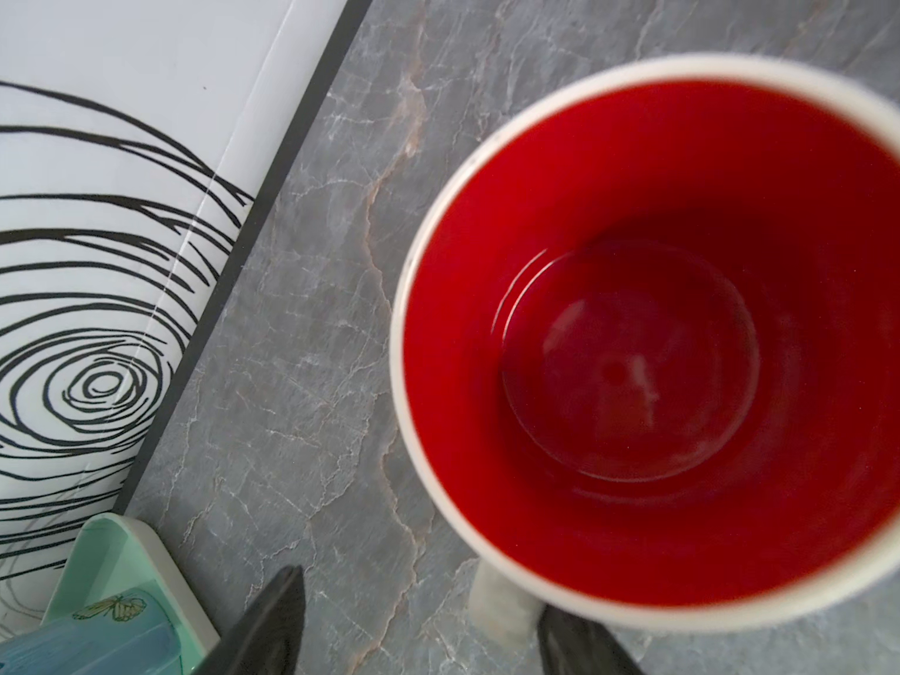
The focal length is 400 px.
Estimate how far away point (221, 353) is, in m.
0.226
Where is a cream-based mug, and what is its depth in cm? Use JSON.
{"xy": [691, 310], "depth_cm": 12.1}
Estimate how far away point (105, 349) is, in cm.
24.1
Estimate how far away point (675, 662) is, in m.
0.125
